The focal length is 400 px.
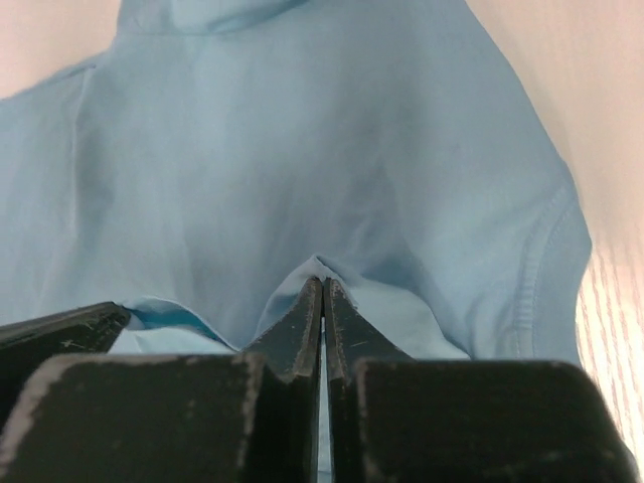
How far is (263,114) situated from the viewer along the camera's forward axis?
24.1 centimetres

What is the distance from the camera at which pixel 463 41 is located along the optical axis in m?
0.196

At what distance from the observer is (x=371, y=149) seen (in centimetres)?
21.6

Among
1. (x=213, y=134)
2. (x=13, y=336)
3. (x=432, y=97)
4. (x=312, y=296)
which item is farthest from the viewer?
(x=213, y=134)

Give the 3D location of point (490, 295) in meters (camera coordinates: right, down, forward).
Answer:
(0.083, 0.026, 0.197)

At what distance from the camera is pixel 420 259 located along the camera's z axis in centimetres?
20.9

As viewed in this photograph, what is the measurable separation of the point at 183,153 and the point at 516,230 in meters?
0.211

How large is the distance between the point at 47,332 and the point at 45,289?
0.190 m

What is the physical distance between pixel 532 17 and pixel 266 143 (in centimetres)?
15.4

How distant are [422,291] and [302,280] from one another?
68 mm

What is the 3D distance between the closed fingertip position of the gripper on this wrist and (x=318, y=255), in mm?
83

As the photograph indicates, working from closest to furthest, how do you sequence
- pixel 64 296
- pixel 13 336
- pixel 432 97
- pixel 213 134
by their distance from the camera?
pixel 13 336 < pixel 432 97 < pixel 213 134 < pixel 64 296

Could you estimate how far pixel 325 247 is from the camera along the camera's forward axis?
9.05 inches

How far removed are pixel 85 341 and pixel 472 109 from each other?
22.2 centimetres

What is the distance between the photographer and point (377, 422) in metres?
0.032

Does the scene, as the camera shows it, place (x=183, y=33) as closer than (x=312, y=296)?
No

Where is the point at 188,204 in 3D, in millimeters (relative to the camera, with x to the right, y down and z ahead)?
(-94, -27, 267)

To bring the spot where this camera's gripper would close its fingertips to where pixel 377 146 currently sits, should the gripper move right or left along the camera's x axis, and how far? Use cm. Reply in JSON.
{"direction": "right", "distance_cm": 2.9}

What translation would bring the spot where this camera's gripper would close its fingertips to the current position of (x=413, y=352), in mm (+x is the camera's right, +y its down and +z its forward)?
(47, 40, 58)

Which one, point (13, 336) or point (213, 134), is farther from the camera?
point (213, 134)

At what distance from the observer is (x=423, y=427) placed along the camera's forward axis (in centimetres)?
3.1

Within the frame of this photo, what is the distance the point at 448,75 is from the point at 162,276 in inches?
8.76

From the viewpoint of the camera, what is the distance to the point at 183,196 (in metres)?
0.268

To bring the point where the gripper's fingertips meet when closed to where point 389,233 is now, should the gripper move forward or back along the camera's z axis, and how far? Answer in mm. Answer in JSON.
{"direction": "forward", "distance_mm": 65}

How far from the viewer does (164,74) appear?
0.269 meters

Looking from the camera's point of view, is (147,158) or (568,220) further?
(147,158)

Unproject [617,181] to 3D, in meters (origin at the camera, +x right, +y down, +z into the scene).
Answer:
(0.131, -0.028, 0.175)
